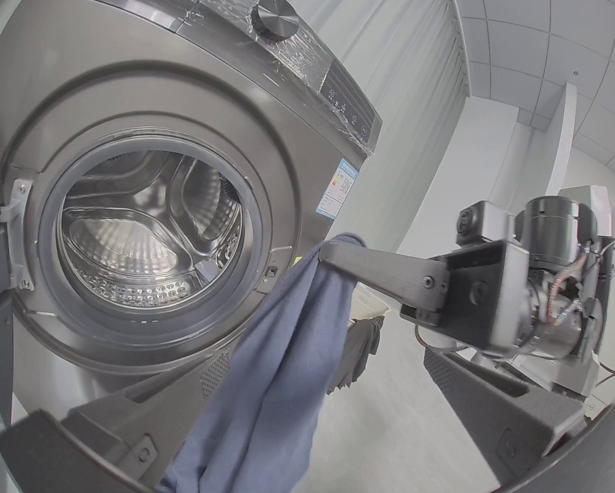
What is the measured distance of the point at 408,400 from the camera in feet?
2.64

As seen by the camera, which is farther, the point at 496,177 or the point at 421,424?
the point at 496,177

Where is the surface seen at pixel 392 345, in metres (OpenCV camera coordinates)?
(0.584, 0.692, 1.290)

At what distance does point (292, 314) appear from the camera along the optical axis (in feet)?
0.38

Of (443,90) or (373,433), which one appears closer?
(373,433)

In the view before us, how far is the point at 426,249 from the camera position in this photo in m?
2.19

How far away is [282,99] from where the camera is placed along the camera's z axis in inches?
9.38

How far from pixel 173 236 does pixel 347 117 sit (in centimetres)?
51.1

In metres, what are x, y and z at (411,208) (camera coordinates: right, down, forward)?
(1.144, -0.424, 2.099)

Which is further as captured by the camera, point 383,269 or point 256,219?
point 256,219

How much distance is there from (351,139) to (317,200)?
5.09 inches

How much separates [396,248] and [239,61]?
8.010 feet

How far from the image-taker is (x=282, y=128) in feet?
0.86

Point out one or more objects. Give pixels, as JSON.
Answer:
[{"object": "hanging cloth", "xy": [275, 404]}]

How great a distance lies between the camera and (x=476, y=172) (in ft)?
6.15

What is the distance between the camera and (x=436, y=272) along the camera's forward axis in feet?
0.34

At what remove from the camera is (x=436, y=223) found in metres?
2.14

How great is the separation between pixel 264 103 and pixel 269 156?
73 millimetres
